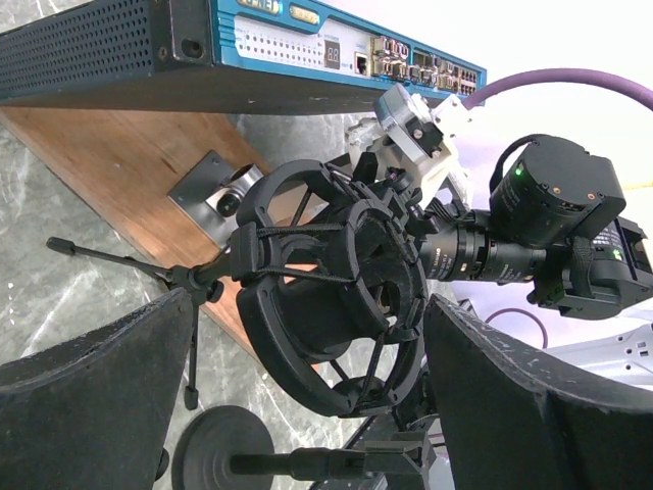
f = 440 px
(1) If the camera image were accidentally flipped horizontally twice, which side of the gripper would the small metal bracket located at (210, 174) be on, right or left?
Solution: left
(2) Counting pixel columns from the left edge, does the small metal bracket located at (210, 174) come after the middle column?
Solution: no
